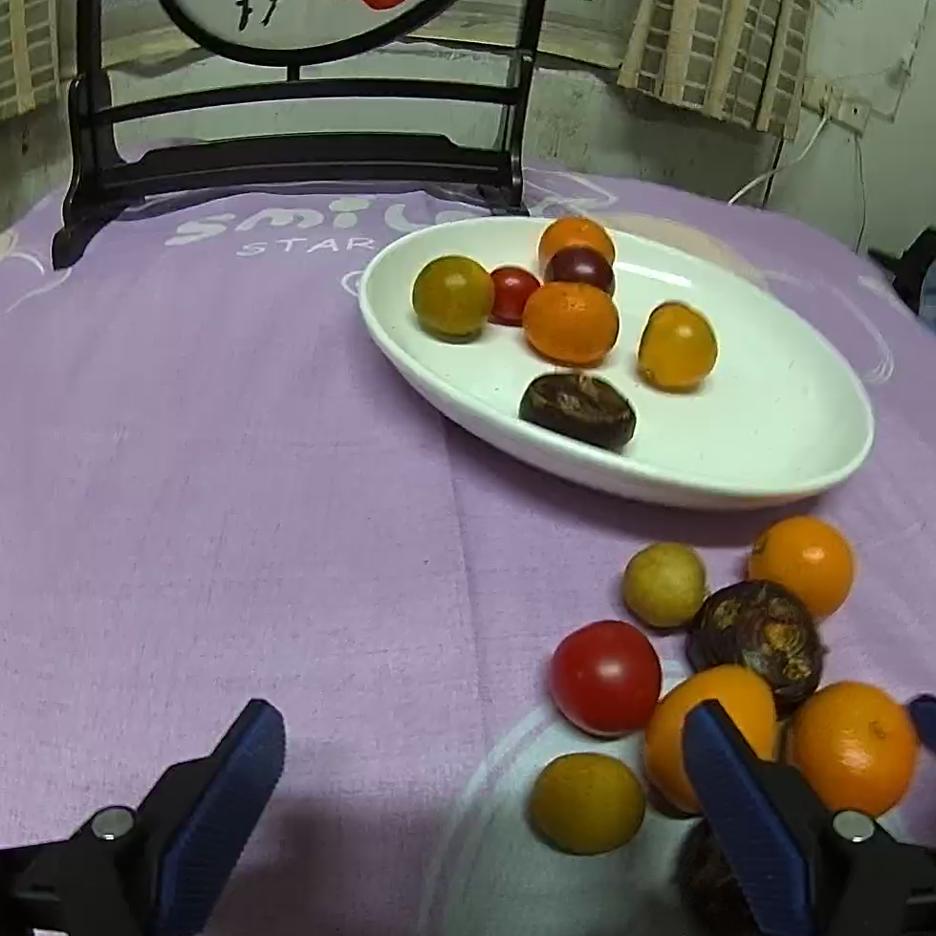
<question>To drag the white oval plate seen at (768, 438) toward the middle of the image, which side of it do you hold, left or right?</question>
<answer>left</answer>
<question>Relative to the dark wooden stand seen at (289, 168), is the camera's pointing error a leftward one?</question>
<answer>no</answer>
